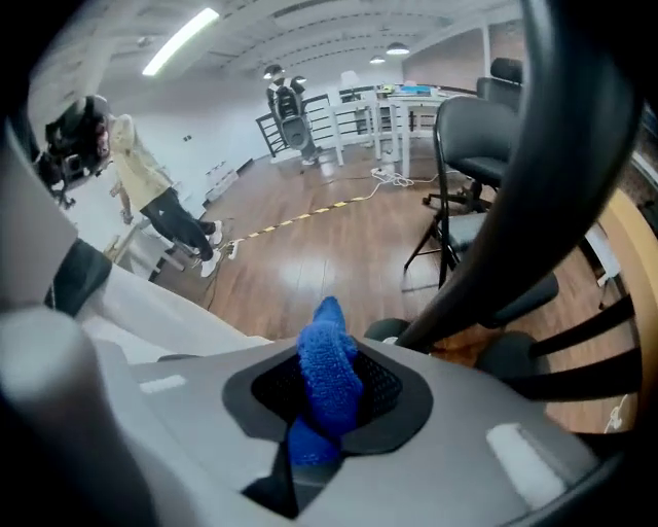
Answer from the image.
**Question:** Which one is more distant from the lens: pixel column 336, row 200 or the blue cloth seen at column 329, row 376?
**Answer:** pixel column 336, row 200

**Question:** Is pixel column 309, row 216 less than 200 centimetres out from the lens? (Y/N)
**Answer:** Y

**Question:** Estimate the true distance between pixel column 375, row 236 and the blue cloth seen at column 329, row 376. (Unit: centimeters)
**Answer:** approx. 104 centimetres

**Question:** What is the distance between the camera and pixel column 338, row 243 (centimeters)?
**Answer:** approx. 108 centimetres

**Question:** what's the real distance pixel column 256, row 150 to pixel column 223, row 236
(Unit: centimeters)
**Answer:** approx. 328 centimetres

**Question:** Looking at this photo, is pixel column 223, row 274 or pixel column 223, row 236 farther from where the picture was taken?
**Answer:** pixel column 223, row 236

**Question:** which one closer to camera, pixel column 256, row 150 or pixel column 375, row 236?
**Answer:** pixel column 375, row 236

